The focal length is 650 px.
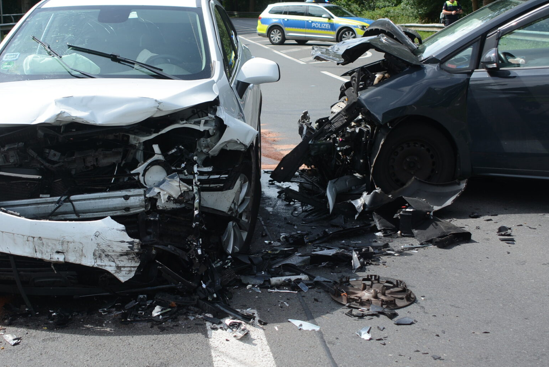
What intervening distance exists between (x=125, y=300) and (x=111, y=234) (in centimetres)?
61

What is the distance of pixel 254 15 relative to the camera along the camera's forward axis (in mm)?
66981

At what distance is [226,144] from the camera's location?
404cm

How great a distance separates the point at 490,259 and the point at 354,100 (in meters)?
1.85

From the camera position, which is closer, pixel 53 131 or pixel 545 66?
pixel 53 131

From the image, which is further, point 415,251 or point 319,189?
point 319,189

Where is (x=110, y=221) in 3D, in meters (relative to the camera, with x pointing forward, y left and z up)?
(3.52, 0.89, -0.21)

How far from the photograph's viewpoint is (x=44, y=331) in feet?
11.8

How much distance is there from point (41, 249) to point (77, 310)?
556 millimetres

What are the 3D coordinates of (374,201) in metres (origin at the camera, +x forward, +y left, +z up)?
(5.39, -0.82, -0.15)

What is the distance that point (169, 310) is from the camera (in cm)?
382

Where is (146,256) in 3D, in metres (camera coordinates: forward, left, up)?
(3.62, 0.72, -0.41)

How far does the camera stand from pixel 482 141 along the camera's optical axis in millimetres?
5606

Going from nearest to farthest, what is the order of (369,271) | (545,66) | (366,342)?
(366,342) → (369,271) → (545,66)

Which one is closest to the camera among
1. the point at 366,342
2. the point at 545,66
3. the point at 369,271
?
the point at 366,342

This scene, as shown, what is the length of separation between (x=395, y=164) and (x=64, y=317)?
3182 mm

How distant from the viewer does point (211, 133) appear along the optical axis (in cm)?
405

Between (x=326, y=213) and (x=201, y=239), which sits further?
(x=326, y=213)

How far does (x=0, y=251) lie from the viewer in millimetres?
3491

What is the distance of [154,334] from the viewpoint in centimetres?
357

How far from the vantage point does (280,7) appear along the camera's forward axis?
27.9 m

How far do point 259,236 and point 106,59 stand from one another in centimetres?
178

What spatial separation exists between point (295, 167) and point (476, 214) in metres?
1.61
